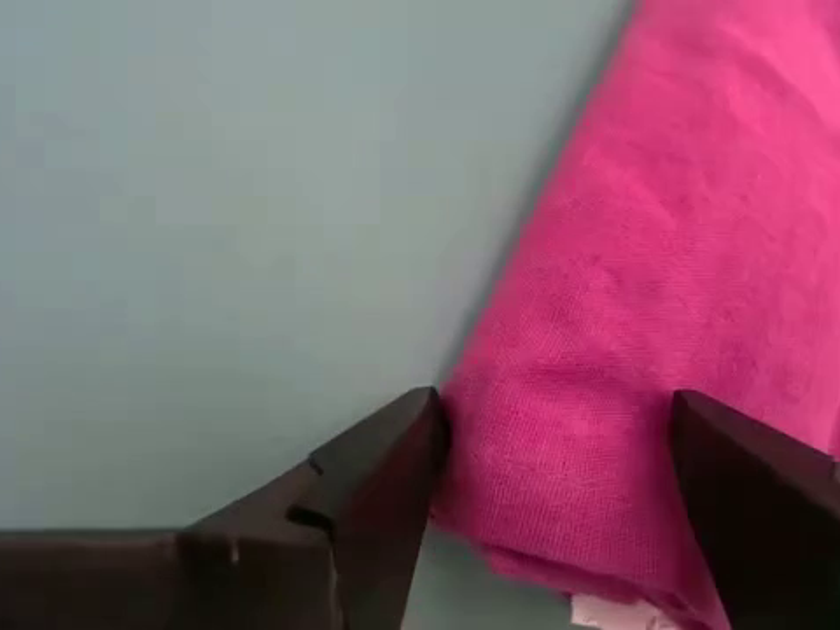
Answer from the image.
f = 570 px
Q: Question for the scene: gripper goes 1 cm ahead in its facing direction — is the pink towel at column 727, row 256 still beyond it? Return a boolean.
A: True
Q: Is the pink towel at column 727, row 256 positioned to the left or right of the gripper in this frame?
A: I'm going with right.
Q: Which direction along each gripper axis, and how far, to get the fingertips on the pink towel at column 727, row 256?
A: It's 4.0 cm to the right, 2.5 cm up and 2.5 cm forward.
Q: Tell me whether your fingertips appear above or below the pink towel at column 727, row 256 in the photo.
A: In the photo, the fingertips are below the pink towel at column 727, row 256.
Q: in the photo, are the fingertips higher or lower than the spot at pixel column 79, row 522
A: In the photo, the fingertips appear higher than the spot at pixel column 79, row 522.
